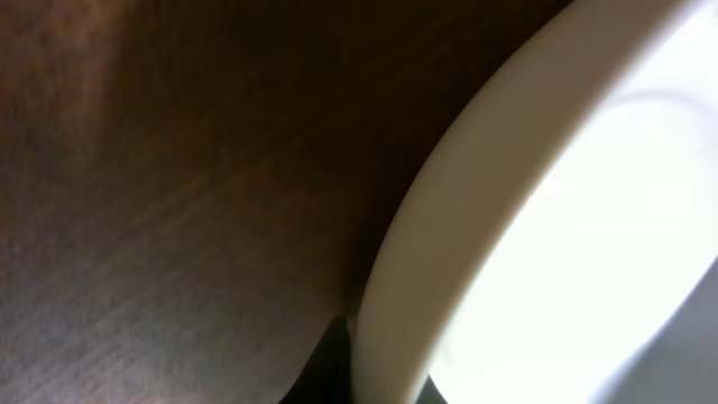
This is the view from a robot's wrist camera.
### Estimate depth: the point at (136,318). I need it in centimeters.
The camera is 8.2 cm from the point at (136,318).

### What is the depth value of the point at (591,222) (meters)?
Roughly 0.096 m from the viewpoint.

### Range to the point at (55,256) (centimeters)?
The depth is 7.2 cm.

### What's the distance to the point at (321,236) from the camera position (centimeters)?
Roughly 8.8 cm.

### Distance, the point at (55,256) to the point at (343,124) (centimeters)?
They're about 6.4 cm apart.

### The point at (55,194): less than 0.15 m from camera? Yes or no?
Yes.

